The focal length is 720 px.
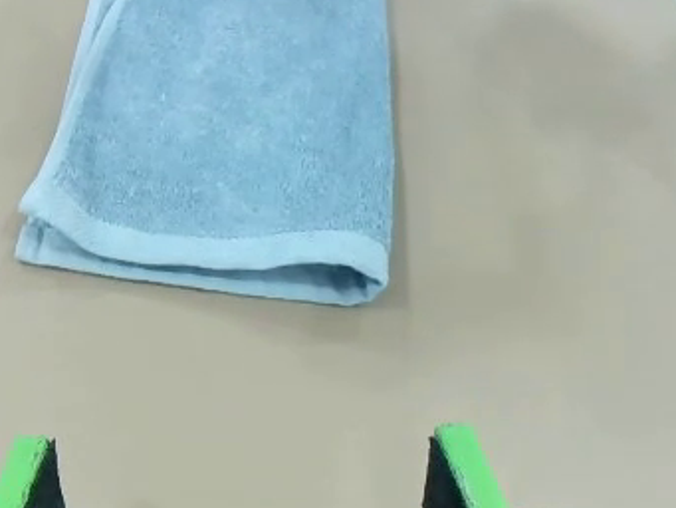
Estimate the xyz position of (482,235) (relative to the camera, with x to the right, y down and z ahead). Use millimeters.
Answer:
(73, -9, 358)

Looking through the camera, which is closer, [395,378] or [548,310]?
[395,378]

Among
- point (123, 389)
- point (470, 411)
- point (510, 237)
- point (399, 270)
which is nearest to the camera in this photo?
point (123, 389)

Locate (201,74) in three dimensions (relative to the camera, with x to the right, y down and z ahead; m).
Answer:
(-0.072, -0.097, 0.374)

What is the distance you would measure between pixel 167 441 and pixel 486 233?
186mm

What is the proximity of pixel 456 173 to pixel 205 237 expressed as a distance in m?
0.138

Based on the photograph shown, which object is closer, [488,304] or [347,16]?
[488,304]

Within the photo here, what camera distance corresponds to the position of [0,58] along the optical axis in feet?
1.165

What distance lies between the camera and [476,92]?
1.355 ft

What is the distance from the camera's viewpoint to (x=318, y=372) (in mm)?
300

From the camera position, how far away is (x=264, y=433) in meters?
0.281

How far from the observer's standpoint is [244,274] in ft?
1.040

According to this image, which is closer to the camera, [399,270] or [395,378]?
[395,378]

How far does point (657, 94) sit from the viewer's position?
1.496 ft

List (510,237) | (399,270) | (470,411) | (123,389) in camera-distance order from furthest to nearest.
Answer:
(510,237) > (399,270) > (470,411) > (123,389)

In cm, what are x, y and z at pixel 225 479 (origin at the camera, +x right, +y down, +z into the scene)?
(-4.2, 8.8, 26.8)

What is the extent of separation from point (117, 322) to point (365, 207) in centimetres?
13.1

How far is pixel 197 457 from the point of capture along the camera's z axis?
0.270 metres

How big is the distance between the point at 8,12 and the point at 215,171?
0.559 ft

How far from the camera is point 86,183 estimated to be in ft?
1.059

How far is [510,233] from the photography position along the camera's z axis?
362mm

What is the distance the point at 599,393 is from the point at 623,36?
28.7 centimetres

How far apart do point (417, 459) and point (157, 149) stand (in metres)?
0.190
